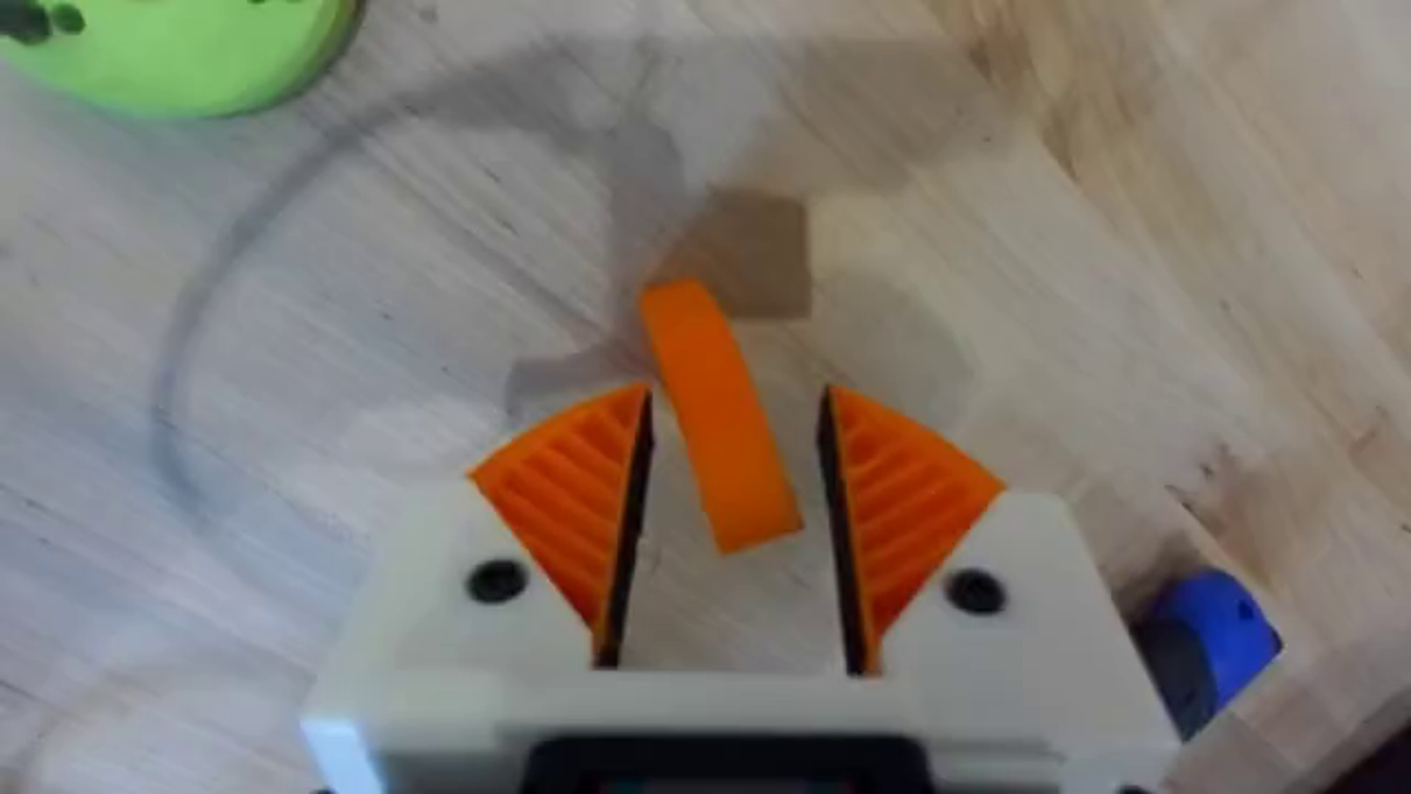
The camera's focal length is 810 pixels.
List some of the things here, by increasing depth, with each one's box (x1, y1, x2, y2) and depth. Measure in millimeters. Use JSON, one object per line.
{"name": "orange rectangular block", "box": [639, 280, 803, 554], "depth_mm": 174}
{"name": "lime green round object", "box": [0, 0, 359, 117], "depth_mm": 184}
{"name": "blue and black object", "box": [1133, 569, 1283, 739], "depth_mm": 294}

